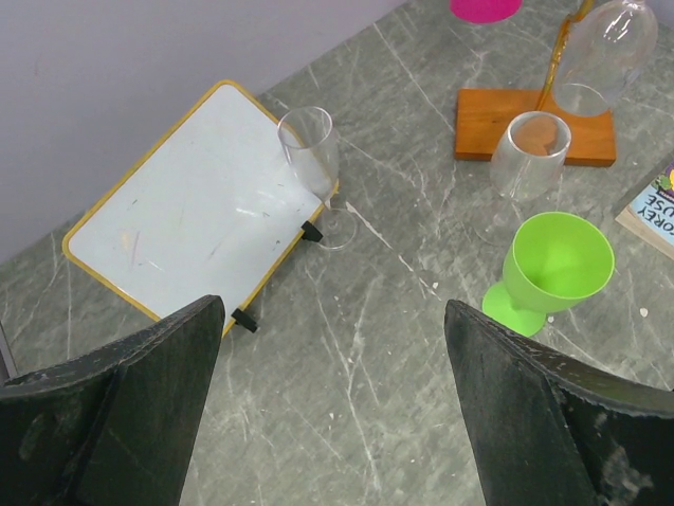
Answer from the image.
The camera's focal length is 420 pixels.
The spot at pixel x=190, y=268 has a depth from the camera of 50.7 centimeters.
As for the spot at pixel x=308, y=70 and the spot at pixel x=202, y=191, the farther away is the spot at pixel x=308, y=70.
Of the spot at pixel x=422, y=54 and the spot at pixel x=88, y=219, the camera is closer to the spot at pixel x=88, y=219.
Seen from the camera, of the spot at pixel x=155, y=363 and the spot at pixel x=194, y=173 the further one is the spot at pixel x=194, y=173.
